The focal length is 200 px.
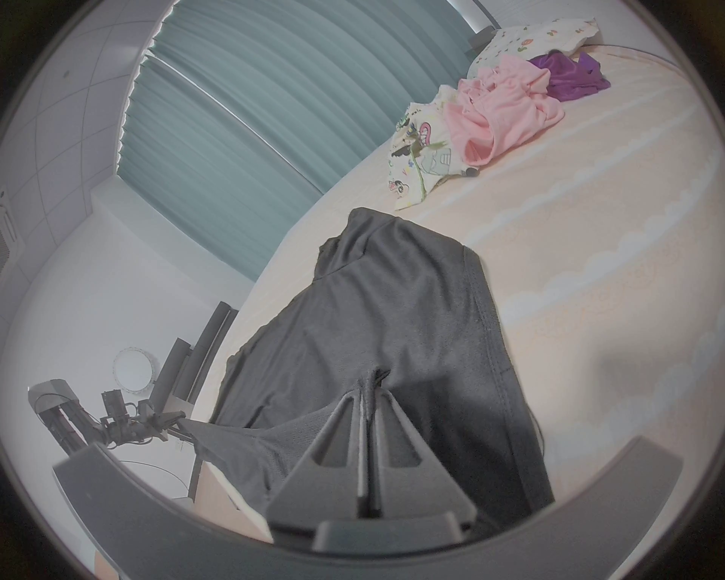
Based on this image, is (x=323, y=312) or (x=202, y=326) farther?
(x=202, y=326)

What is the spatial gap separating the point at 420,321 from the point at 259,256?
98.32 inches

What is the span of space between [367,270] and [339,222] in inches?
10.94

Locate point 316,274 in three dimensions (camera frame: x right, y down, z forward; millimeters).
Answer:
(-76, -25, 316)

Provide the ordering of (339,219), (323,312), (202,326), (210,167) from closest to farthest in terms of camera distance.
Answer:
(323,312) < (339,219) < (210,167) < (202,326)

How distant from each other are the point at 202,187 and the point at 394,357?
2.360 meters

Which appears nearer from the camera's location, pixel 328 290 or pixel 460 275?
pixel 460 275

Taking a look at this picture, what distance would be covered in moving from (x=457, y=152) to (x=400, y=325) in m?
0.210

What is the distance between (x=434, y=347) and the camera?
119mm

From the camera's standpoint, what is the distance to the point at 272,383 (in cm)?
22.7

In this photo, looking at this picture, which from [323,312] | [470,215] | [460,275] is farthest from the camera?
[323,312]

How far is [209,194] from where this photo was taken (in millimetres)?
1548

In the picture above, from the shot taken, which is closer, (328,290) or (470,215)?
(470,215)

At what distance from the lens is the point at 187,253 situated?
1.823 m

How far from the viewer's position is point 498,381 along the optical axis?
8.2 cm

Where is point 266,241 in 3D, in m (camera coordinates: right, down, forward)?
(-1.101, -0.548, 2.058)

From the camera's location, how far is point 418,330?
13.5 cm

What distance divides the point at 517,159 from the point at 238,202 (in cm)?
220.8

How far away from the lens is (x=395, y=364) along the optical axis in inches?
5.17

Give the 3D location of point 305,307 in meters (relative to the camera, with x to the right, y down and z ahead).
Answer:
(-0.089, 0.028, 0.296)

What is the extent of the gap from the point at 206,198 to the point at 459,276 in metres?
2.408

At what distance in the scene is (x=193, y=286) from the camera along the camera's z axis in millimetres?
1826

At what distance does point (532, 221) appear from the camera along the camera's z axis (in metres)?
0.113
